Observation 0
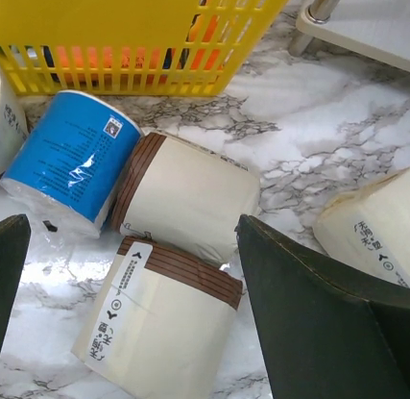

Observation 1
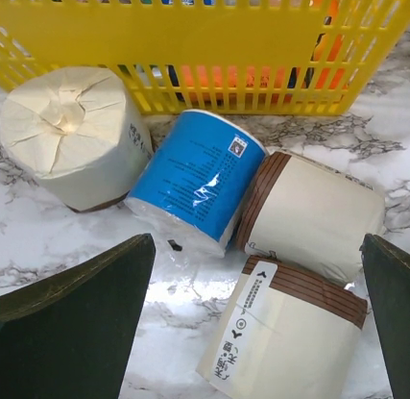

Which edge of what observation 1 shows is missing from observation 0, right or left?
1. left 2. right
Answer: 1.
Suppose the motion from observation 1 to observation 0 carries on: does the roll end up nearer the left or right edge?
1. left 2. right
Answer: 1.
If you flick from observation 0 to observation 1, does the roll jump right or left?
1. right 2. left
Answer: 1.
